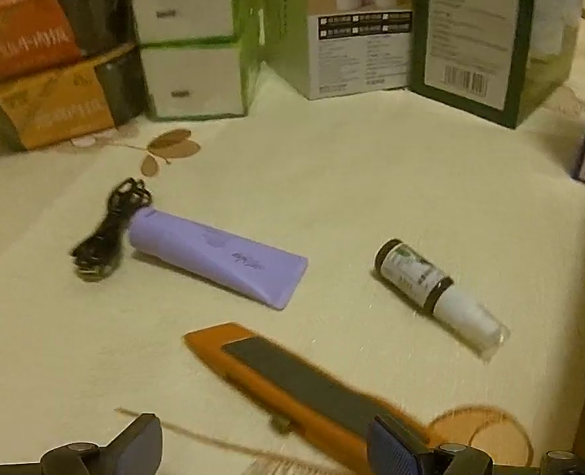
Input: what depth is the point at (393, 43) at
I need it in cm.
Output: Around 48.9 cm.
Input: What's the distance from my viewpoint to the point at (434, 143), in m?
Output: 0.431 m from the camera.
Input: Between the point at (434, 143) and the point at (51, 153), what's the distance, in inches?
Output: About 14.4 in.
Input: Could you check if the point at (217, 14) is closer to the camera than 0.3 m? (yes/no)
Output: no
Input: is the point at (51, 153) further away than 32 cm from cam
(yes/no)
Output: yes
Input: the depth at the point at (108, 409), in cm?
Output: Maybe 22.4 cm.
